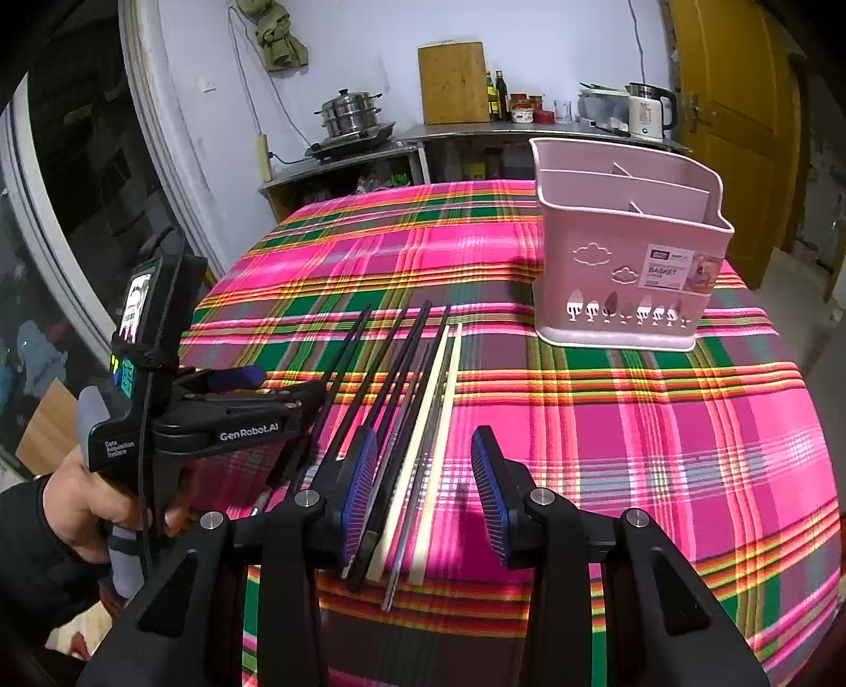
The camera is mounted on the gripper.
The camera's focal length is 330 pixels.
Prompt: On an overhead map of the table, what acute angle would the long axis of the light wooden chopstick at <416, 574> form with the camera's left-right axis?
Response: ~73°

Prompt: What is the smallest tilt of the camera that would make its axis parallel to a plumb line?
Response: ~47°

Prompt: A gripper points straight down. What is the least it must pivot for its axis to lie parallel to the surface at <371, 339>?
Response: ~90°

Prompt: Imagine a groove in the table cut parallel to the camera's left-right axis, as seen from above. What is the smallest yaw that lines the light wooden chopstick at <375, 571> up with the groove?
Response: ~62°

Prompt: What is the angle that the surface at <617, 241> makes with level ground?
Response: ~87°

